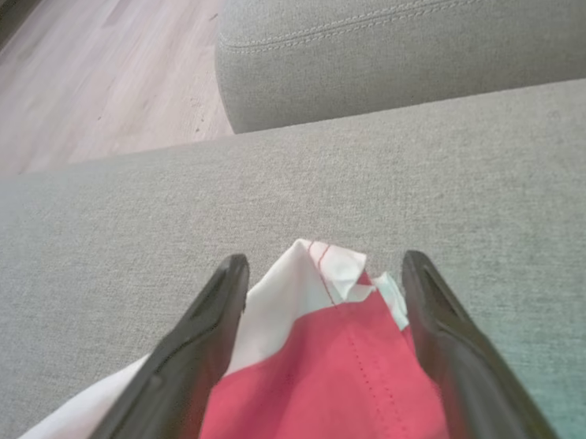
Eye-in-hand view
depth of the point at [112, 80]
1286 mm
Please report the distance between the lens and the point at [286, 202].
187 mm
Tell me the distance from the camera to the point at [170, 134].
1000 mm
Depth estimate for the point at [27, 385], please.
188 mm
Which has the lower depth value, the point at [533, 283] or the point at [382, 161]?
the point at [533, 283]
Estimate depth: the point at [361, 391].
114 mm
